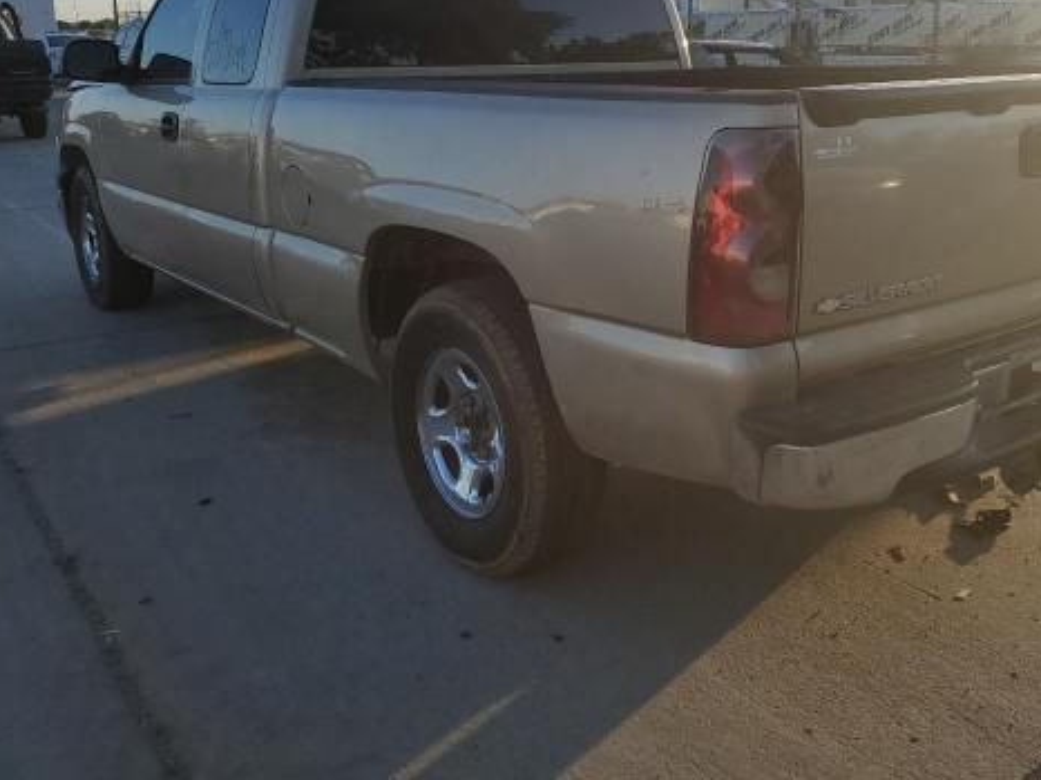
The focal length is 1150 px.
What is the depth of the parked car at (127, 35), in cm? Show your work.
Edge pixels: (137, 14), (121, 59)
Actual size ≈ 25.2 cm
Size in pixels = √((137 - 121)² + (59 - 14)²) = 48 px
Distance from the camera = focal length × actual size / size in pixels = 1150 × 25.2 / 48 = 603.8 cm
